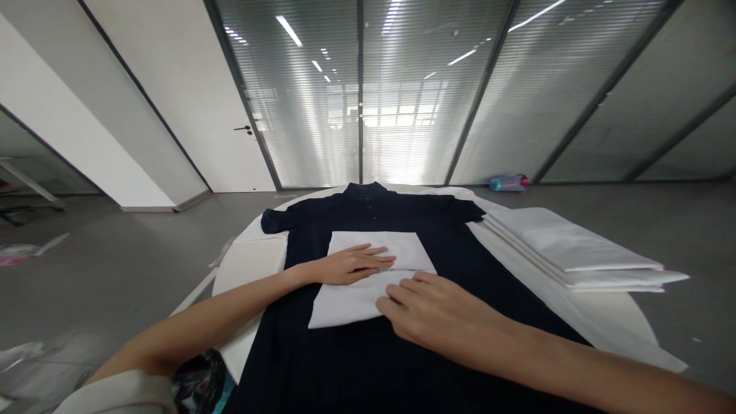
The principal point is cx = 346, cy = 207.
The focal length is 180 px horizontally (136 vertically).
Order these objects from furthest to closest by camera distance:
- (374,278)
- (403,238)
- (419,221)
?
(419,221) > (403,238) > (374,278)

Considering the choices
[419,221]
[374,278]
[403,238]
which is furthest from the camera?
[419,221]

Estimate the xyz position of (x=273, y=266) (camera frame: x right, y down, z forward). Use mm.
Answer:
(-155, 165, 384)

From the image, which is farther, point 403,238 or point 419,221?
point 419,221

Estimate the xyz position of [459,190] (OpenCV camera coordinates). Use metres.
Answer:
(0.381, -0.076, 0.616)

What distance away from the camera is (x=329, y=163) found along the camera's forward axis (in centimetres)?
466.9

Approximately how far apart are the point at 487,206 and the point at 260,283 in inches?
26.19

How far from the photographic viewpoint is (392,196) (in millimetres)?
638

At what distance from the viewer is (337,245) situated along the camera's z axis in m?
0.408

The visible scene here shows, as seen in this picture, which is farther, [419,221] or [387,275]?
[419,221]

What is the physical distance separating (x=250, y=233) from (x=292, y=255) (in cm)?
18.1

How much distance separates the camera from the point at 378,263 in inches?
13.54

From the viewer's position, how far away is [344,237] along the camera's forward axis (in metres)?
0.430

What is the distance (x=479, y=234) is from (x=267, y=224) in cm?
56.1

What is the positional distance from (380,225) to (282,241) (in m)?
0.257

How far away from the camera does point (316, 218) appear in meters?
0.534

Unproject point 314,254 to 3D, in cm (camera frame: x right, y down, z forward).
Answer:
(-7.2, 14.0, 41.1)

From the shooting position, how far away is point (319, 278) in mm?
312

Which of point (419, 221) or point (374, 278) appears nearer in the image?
point (374, 278)

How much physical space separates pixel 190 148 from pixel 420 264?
9.425 feet

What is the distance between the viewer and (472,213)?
0.525m

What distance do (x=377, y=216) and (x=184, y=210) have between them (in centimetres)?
261.9

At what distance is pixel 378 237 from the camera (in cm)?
42.5
